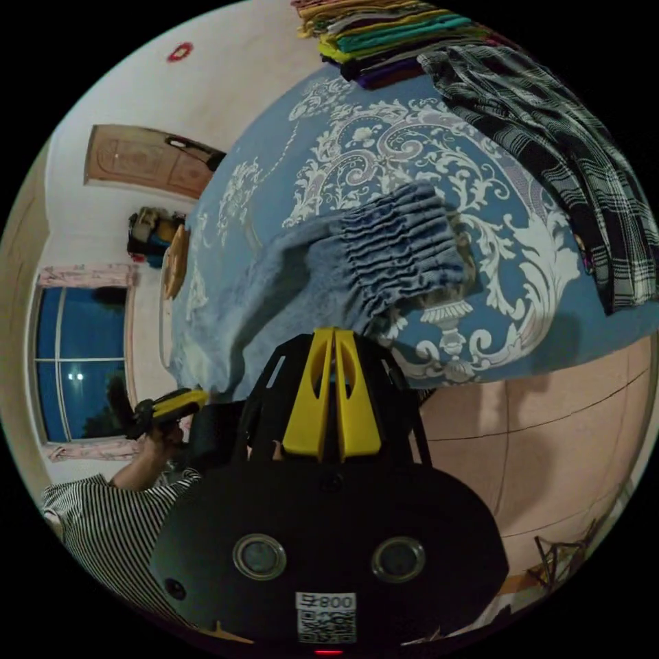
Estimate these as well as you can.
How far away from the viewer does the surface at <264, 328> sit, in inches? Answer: 12 in
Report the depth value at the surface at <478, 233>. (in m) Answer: 0.14 m
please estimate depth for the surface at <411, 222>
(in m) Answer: 0.14 m
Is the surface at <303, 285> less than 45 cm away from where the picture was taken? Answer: Yes
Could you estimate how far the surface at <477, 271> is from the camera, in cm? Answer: 14 cm
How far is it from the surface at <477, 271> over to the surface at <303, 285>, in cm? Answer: 19 cm
